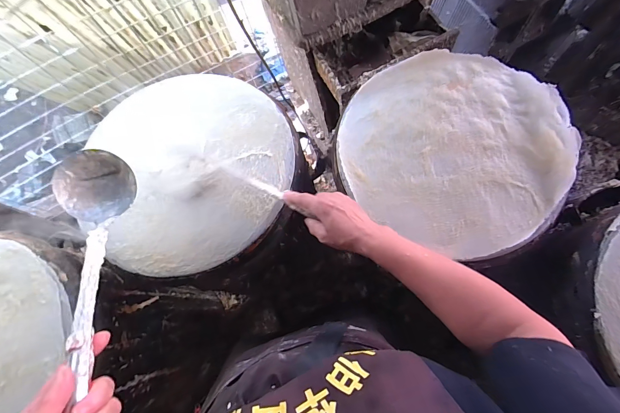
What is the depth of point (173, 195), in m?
0.527
